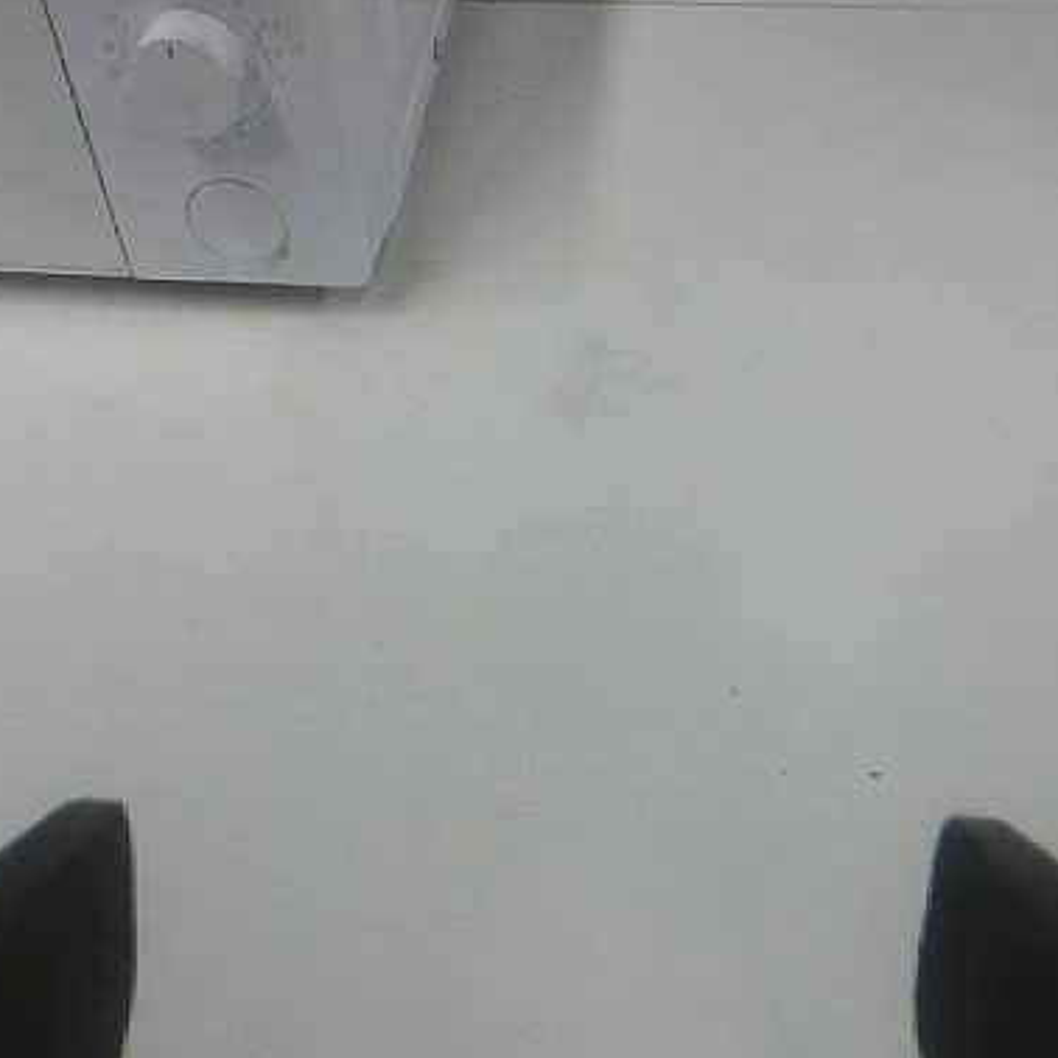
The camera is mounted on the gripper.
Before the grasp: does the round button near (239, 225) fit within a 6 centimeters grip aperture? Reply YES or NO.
YES.
